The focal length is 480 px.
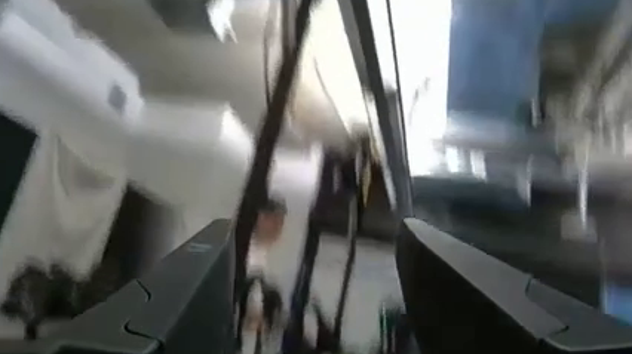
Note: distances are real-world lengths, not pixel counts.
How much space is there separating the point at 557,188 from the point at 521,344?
463.3cm

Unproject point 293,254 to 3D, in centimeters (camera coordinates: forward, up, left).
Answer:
(390.4, -61.7, 19.1)

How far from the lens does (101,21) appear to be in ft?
10.656

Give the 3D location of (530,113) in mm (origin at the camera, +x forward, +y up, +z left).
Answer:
(3295, 426, -1420)

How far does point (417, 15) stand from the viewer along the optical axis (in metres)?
2.627

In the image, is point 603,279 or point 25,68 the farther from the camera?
point 603,279

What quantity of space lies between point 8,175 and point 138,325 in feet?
9.679

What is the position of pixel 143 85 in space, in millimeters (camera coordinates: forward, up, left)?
(3933, 770, 1449)

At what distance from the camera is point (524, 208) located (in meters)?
4.281

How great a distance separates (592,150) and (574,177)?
0.395 metres

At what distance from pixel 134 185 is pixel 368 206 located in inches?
74.91

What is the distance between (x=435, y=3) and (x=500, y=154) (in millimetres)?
1656

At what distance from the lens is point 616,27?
2527 millimetres

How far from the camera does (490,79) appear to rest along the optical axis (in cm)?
302.7

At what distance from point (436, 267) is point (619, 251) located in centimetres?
463.3

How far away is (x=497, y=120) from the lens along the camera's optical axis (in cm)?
340.8

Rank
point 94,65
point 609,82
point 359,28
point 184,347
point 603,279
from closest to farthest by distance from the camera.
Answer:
1. point 184,347
2. point 359,28
3. point 609,82
4. point 94,65
5. point 603,279

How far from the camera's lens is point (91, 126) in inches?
139.66

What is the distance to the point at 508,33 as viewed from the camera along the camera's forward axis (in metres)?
2.671

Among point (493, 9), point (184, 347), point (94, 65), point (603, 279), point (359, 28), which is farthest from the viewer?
point (603, 279)

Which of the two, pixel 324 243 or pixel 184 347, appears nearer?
pixel 184 347

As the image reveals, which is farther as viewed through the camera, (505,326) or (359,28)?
(359,28)

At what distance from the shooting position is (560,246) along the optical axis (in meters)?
4.127
